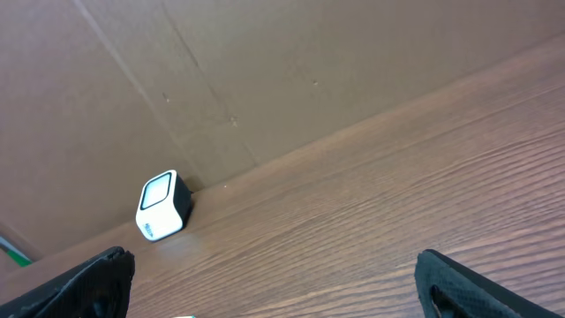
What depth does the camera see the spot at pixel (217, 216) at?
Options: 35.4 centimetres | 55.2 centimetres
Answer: 55.2 centimetres
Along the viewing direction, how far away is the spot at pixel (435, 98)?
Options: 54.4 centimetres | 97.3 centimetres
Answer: 54.4 centimetres
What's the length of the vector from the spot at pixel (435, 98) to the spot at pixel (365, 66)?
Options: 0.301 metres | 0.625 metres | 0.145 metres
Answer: 0.145 metres
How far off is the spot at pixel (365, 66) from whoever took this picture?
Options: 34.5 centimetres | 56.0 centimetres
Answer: 56.0 centimetres
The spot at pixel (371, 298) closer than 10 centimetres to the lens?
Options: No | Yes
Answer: No
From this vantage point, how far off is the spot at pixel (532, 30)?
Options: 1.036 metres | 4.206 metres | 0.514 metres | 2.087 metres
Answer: 0.514 metres
